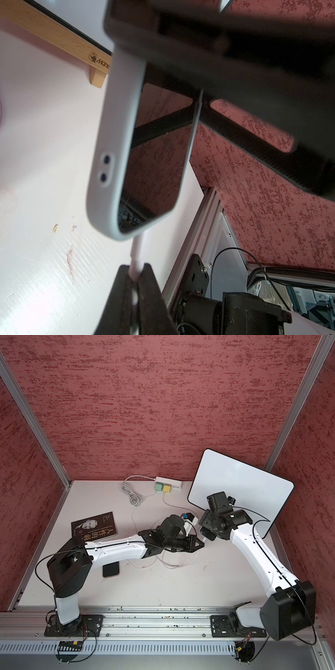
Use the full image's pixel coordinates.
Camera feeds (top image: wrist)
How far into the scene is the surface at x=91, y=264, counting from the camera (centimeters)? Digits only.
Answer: 22.0
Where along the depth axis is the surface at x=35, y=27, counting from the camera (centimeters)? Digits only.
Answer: 16.6
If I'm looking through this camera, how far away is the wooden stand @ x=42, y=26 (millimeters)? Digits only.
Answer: 169
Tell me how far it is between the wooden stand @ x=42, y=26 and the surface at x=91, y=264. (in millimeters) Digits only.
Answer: 254
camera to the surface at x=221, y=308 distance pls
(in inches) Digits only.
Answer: 11.7
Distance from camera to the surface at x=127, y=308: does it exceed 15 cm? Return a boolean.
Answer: False
